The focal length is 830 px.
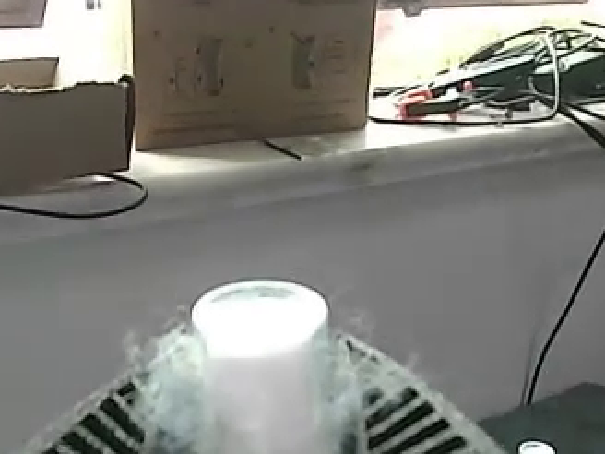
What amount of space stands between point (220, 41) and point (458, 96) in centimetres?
19.9

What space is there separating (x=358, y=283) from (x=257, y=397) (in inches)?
19.85

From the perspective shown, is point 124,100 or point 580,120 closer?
point 124,100

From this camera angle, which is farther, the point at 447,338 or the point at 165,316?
the point at 447,338

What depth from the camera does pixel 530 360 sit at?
0.753m

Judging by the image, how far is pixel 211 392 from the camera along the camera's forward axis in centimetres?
11.7

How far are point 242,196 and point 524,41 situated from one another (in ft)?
1.223

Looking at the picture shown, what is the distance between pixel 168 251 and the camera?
521 mm

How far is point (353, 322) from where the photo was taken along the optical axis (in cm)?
62.5

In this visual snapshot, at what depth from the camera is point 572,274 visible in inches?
29.61

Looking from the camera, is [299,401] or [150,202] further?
[150,202]

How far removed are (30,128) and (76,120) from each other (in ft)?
0.077

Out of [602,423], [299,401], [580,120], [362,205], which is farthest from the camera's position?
[602,423]

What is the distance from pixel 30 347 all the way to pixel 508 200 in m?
0.390

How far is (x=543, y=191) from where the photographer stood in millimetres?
699

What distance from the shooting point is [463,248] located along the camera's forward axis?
66.8 centimetres

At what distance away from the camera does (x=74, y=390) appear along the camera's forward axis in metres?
0.509

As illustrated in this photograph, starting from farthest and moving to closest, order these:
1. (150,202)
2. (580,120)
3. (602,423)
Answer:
(602,423) > (580,120) > (150,202)

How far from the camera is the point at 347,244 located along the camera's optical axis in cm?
60.1

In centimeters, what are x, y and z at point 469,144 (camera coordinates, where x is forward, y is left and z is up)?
(61.0, -11.9, 5.9)

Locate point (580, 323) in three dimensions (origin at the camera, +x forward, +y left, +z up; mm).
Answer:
(774, -249, -88)

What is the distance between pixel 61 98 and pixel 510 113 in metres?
0.376

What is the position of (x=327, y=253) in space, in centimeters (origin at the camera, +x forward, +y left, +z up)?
(59.3, -1.8, -1.9)
